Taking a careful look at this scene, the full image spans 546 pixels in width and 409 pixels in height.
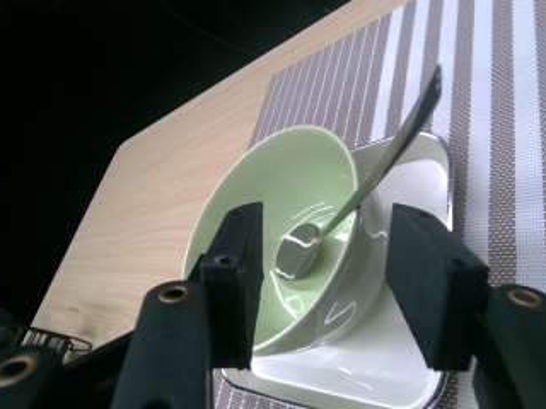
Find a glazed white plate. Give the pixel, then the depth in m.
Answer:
(415, 179), 0.213 m

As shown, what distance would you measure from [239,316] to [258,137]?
314mm

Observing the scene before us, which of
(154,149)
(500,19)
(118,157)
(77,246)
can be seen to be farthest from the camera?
(118,157)

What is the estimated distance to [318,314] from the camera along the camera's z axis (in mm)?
145

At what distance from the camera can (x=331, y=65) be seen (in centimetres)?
33.8

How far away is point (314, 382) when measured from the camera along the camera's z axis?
20.1cm

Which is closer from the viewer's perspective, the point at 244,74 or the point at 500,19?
the point at 500,19

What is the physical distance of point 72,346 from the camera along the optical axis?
0.47 m

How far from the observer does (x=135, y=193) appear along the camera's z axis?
1.896ft

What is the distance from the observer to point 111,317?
1.422ft

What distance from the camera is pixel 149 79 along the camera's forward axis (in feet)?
4.81

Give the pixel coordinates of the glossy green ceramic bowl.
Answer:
(268,213)

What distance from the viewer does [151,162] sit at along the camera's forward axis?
59.4cm

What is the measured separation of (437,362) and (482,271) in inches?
0.85

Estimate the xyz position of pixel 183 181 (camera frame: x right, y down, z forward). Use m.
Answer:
(-0.110, -0.028, 0.463)

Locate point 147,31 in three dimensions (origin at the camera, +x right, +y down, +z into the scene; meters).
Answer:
(-0.488, -0.676, 1.463)

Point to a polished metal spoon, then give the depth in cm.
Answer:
(297, 253), 22.8 cm

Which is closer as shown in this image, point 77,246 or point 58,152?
point 77,246

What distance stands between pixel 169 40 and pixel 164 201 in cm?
127.7

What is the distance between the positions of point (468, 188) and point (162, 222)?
35.2cm
